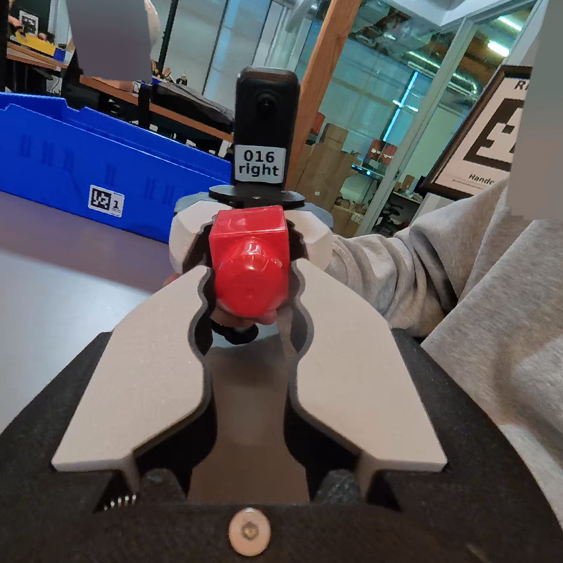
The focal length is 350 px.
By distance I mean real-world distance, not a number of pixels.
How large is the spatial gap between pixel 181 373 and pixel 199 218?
0.135 m

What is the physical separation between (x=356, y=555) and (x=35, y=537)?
47 millimetres

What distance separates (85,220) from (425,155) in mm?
4668

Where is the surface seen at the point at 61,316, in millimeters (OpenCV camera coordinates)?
(-167, 27, 254)

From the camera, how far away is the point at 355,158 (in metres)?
4.546

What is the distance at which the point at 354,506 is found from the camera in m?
0.053

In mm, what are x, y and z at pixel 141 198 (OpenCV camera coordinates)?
(-171, -100, 420)

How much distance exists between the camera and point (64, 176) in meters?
0.397

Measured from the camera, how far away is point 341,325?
9.6 centimetres

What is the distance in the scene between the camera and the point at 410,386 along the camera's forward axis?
7.9cm

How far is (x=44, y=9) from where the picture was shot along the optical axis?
4555 millimetres

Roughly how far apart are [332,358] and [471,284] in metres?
0.325

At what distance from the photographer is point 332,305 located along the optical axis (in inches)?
4.08

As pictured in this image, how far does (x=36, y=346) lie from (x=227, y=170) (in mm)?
457

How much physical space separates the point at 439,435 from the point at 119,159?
42.4 cm

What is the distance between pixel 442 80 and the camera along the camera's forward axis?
143.65 inches

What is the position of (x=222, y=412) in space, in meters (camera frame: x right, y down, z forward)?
(-0.042, 0.090, 0.236)

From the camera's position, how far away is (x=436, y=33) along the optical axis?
170.89 inches
